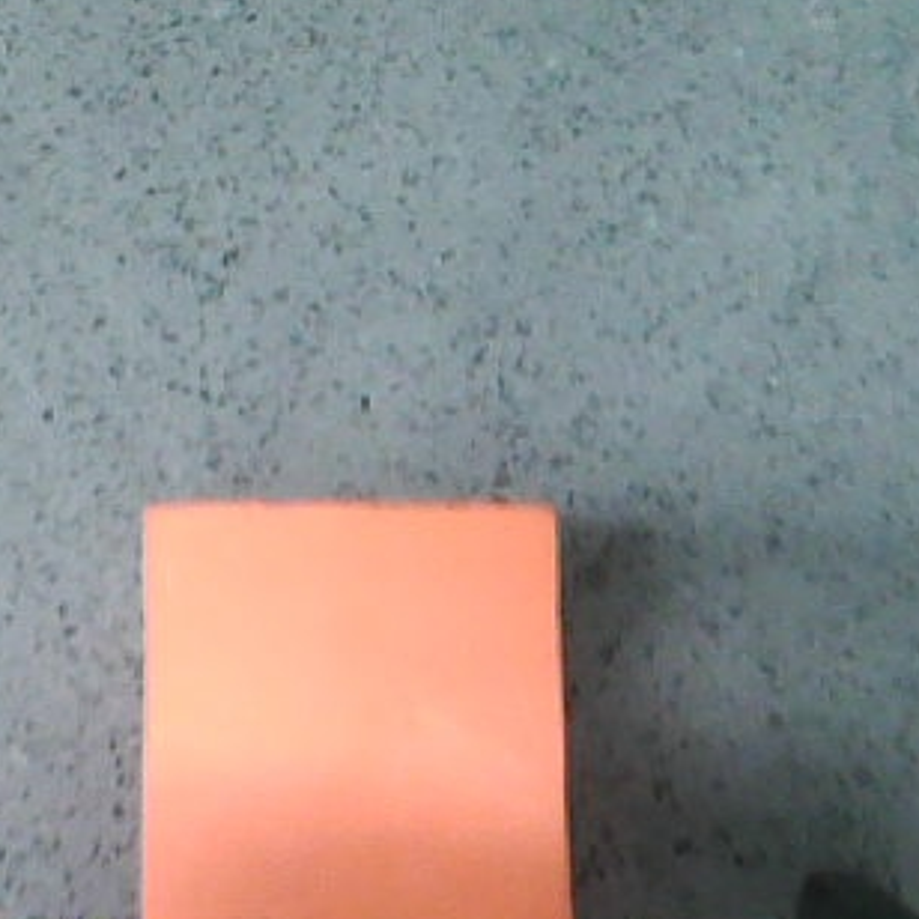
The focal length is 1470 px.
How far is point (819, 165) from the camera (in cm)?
30.3
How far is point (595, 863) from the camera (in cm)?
26.1
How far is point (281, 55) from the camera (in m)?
0.30
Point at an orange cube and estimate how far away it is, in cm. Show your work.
Pixel: (356, 681)
Edge pixels: (147, 735), (562, 735)
Apparent size = 562 - 147 = 415 px
Physical size ≈ 5.8 cm
Distance from the camera = focal length * physical size / apparent size = 1470 * 5.8 / 415 = 20.5 cm
